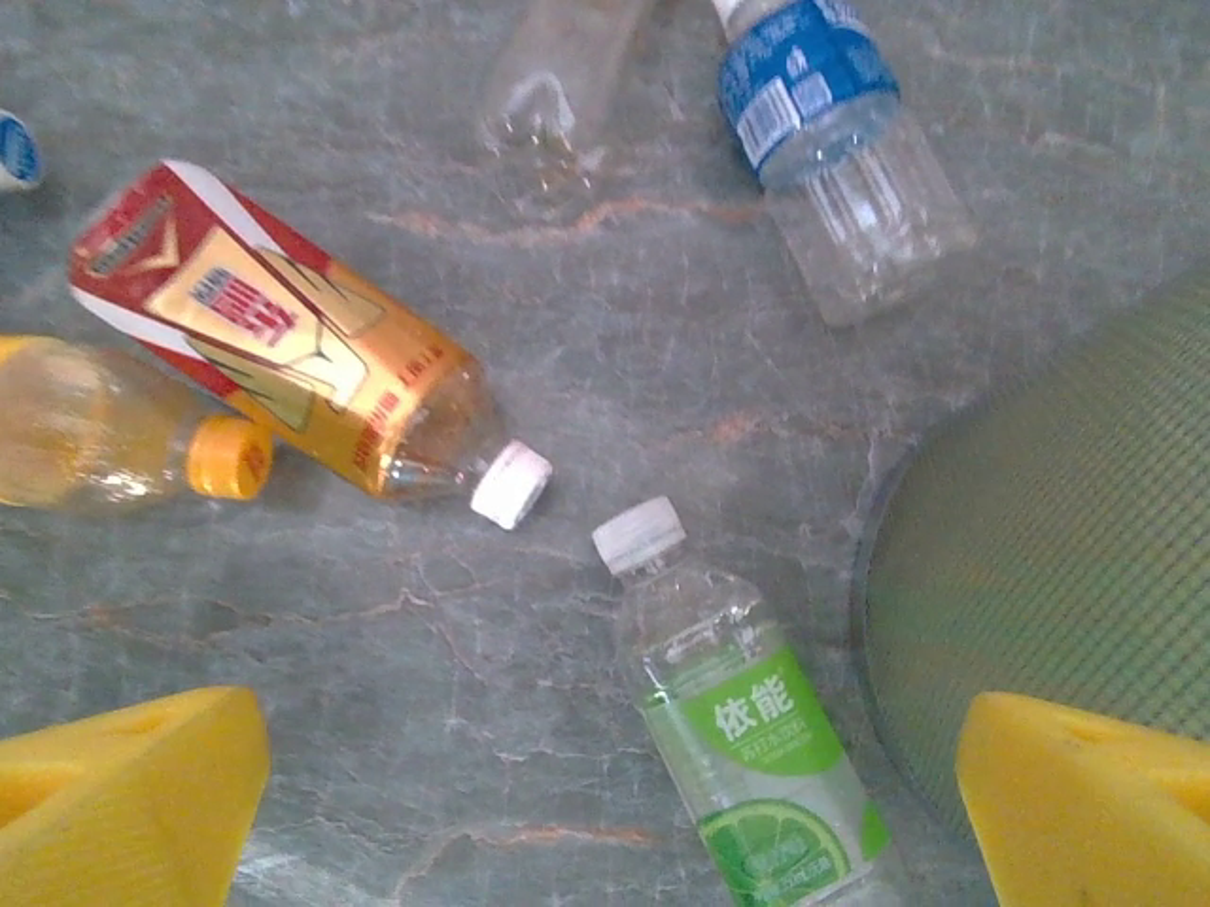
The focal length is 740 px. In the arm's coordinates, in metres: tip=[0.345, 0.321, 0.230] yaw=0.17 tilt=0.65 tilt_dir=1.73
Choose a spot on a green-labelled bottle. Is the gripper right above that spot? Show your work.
Green-labelled bottle: pixel (757, 737)
Where the gripper would land: (612, 636)
Offset right in the image ≈ 0.048 m
Offset up in the image ≈ -0.029 m
Image right, in the arm's axes = (cos(yaw), sin(yaw)) = (cos(0.17), sin(0.17)) = (0.986, 0.169)
Image up, in the arm's axes = (-sin(yaw), cos(yaw)) = (-0.169, 0.986)
Move = offset right × image right + offset up × image up = 0.048 × (0.986, 0.169) + (-0.029) × (-0.169, 0.986) = (0.052, -0.020) m
New position = tip + move = (0.345, 0.321) + (0.052, -0.020) = (0.397, 0.301) m
Length of the move = √(0.052² + (-0.020)²) = 0.056 m
Lined up (within 0.02 m)? 0.056 ≥ 0.02, so no
